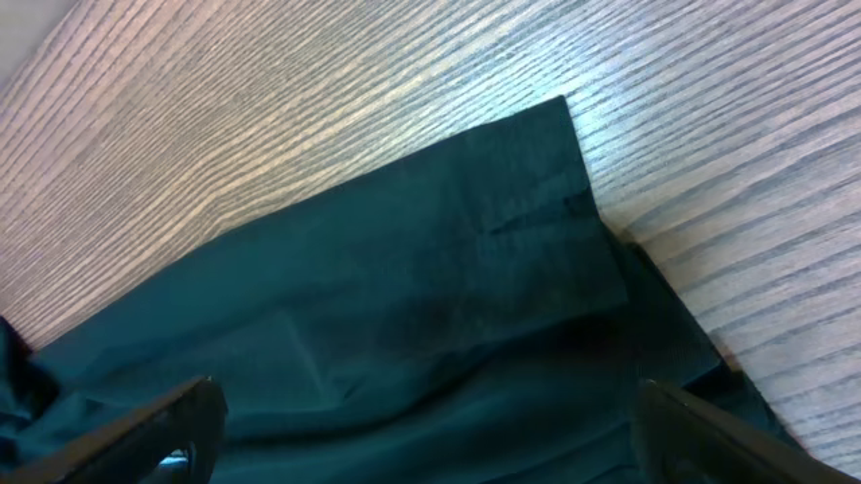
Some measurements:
**Question:** Project the fingertip-to-black fabric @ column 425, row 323 vector onto the approach axis: how long is it? In centimetres, please. Number only.
**Answer:** 9.9

